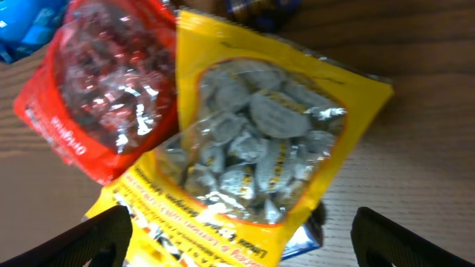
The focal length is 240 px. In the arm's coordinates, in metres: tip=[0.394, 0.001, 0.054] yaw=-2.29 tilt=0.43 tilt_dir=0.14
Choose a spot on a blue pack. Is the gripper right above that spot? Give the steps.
Blue pack: at (30, 17)
Where the gripper would land: (248, 202)
Gap right in the picture ≈ -0.159 m
Gap up in the picture ≈ 0.096 m
Picture right, in the arm's axes = (cos(yaw), sin(yaw)) = (cos(-2.29), sin(-2.29)) = (-0.659, -0.752)
Picture up, in the arm's axes = (-sin(yaw), cos(yaw)) = (0.752, -0.659)
Move = gap right × picture right + gap up × picture up = -0.159 × (-0.659, -0.752) + 0.096 × (0.752, -0.659) = (0.177, 0.056) m
New position = tip + move = (0.394, 0.001) + (0.177, 0.056) = (0.571, 0.057) m
Length of the move = √(0.177² + 0.056²) = 0.186 m
Lined up (within 0.02 m)? 0.186 ≥ 0.02, so no
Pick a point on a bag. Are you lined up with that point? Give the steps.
Bag: at (96, 100)
Where the gripper would land: (248, 202)
Gap right in the picture ≈ -0.096 m
Gap up in the picture ≈ 0.043 m
Picture right, in the arm's axes = (cos(yaw), sin(yaw)) = (cos(-2.29), sin(-2.29)) = (-0.659, -0.752)
Picture up, in the arm's axes = (-sin(yaw), cos(yaw)) = (0.752, -0.659)
Move = gap right × picture right + gap up × picture up = -0.096 × (-0.659, -0.752) + 0.043 × (0.752, -0.659) = (0.096, 0.044) m
New position = tip + move = (0.394, 0.001) + (0.096, 0.044) = (0.490, 0.045) m
Length of the move = √(0.096² + 0.044²) = 0.106 m
Lined up (within 0.02 m)? 0.106 ≥ 0.02, so no
